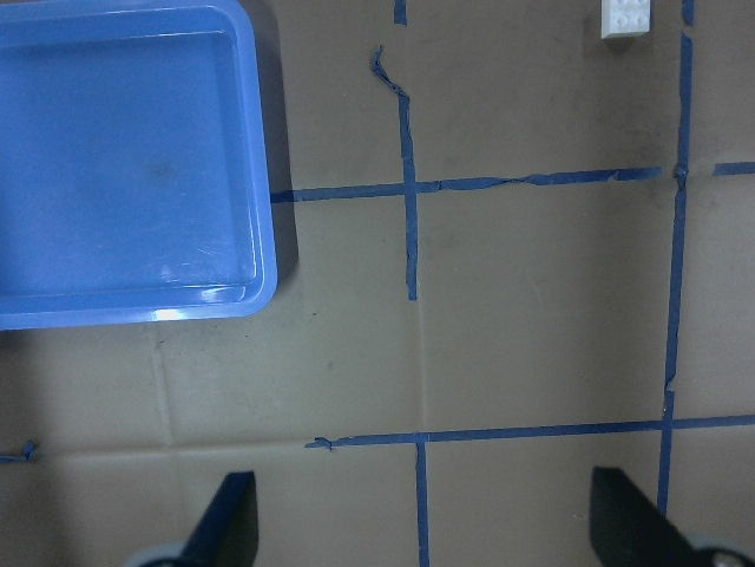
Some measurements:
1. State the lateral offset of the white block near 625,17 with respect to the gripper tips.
18.0 cm right.
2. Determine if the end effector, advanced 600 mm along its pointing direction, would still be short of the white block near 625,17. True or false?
False.
